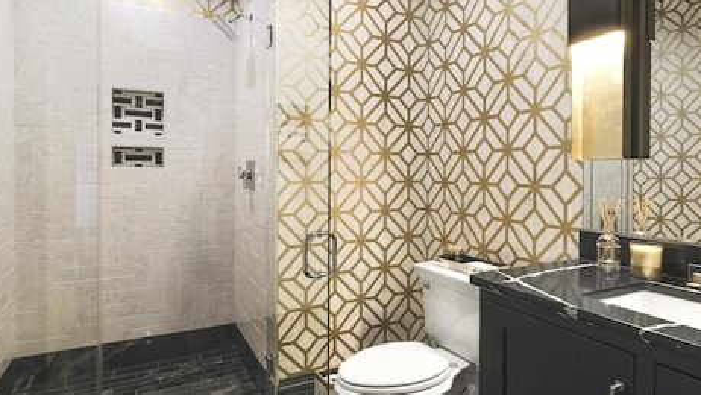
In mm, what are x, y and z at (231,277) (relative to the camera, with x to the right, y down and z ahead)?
(-598, 406, 2225)

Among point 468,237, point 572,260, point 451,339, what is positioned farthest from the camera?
point 468,237

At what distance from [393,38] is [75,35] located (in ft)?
4.99

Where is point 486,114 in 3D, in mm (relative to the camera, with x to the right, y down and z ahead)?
(687, -415, 2115)

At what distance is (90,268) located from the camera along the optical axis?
6.48 ft

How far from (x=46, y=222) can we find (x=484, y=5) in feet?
7.21

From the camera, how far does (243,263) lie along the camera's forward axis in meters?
2.14

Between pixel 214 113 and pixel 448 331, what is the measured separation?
5.06 ft

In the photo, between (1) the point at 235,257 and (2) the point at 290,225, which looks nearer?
(2) the point at 290,225

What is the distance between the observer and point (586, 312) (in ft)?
3.15

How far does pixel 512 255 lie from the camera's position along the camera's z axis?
1.99 meters

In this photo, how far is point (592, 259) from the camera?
1596mm

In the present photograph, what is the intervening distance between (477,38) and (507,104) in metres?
0.41

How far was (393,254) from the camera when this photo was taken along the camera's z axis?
2.46m

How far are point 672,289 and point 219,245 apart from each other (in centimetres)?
192

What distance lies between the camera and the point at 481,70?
2127mm

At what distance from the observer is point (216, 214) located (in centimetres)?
222

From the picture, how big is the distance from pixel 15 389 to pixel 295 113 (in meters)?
1.52

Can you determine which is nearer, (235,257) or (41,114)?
(41,114)

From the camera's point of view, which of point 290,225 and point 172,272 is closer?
point 290,225

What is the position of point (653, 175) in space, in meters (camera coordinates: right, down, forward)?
(1.05, -0.08, 1.41)

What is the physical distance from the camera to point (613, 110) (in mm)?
1486

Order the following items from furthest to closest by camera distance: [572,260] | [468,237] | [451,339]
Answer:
1. [468,237]
2. [451,339]
3. [572,260]
